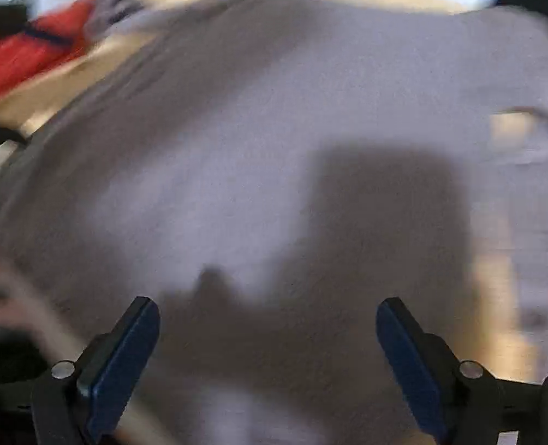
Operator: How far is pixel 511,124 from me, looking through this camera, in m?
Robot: 0.215 m.
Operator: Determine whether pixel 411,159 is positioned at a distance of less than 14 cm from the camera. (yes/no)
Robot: No.
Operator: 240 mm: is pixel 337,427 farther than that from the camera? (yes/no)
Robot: No.
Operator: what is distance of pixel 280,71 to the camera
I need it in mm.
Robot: 280 mm.
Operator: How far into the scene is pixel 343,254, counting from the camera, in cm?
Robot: 16.8 cm.
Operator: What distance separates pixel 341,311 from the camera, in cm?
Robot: 15.2 cm.
